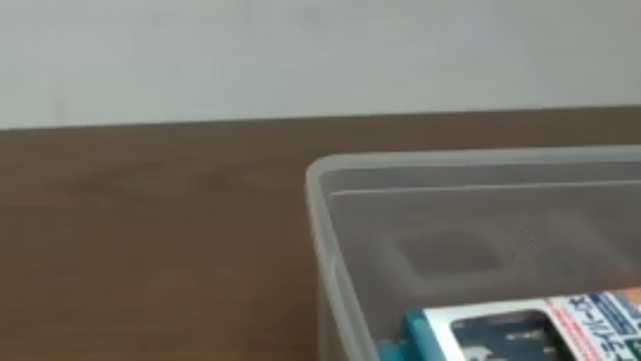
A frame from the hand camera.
Camera-wise, the surface at (x=454, y=224) or the surface at (x=233, y=112), which is closer? -> surface at (x=454, y=224)
Work out how far the surface at (x=454, y=224) is from the surface at (x=233, y=112). Measure in centimetres. Roughly is fine. -> 30
Could you work out the distance between the surface at (x=585, y=333) and the surface at (x=5, y=276), in centimetres? Roughly is fine. -> 30
If I drew a straight line from the surface at (x=426, y=238) to the surface at (x=72, y=336), how long would it be, in centimetres? Roughly is fine. -> 18
What's nearer the camera in this picture, the surface at (x=153, y=20) or the surface at (x=426, y=238)? -> surface at (x=426, y=238)
For this image, determine the depth of the surface at (x=5, y=276). Measure in centimetres. Roughly is fine. -> 42
how far away is the surface at (x=585, y=333) from the camera in this shot
Measure in centimetres. Roughly is fine. -> 34
How far away from the viewer does the surface at (x=72, y=336) sit, in centimetres? Roughly is fine. -> 38
